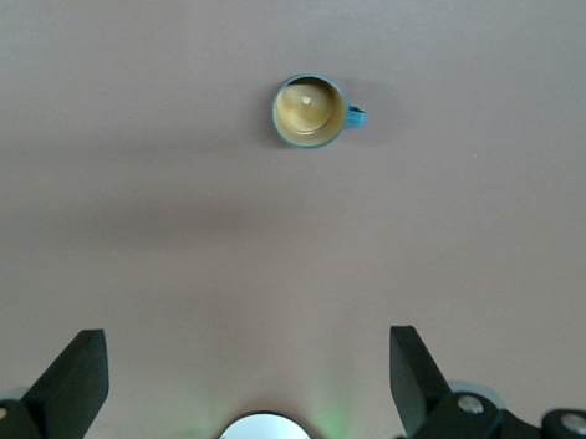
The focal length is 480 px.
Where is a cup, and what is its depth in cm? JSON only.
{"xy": [311, 112], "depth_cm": 60.9}
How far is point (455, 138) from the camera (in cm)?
61.9
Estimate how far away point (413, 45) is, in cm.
59.5
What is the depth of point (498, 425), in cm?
9.8
